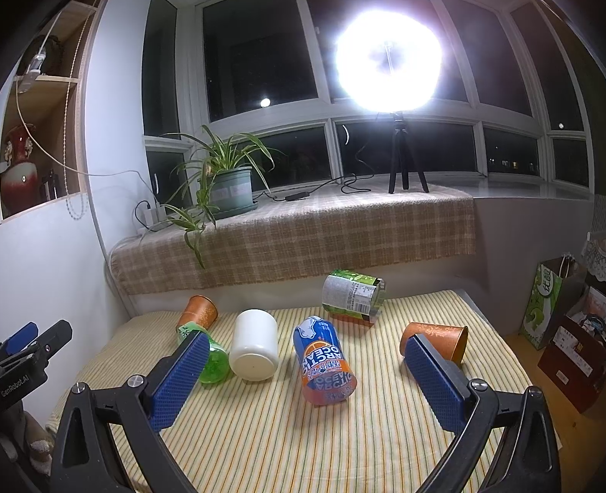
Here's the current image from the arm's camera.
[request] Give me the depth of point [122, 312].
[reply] 21.3 inches
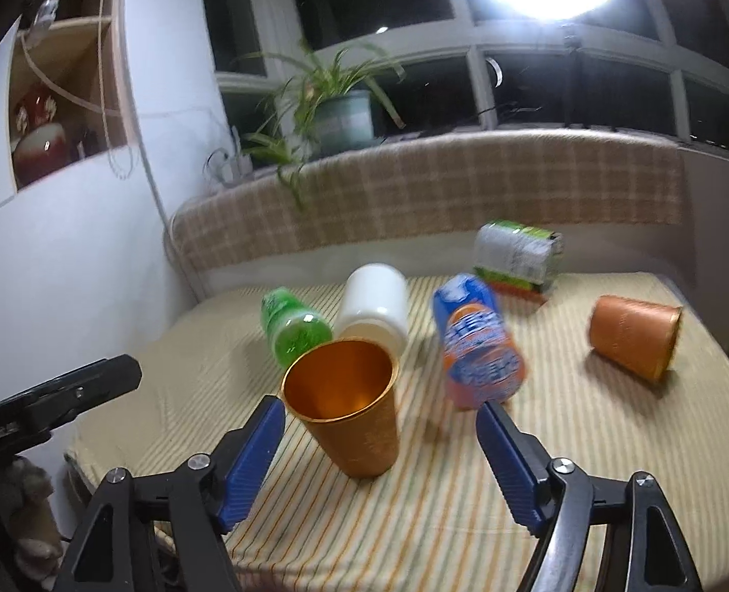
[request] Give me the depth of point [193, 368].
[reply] 15.1 inches
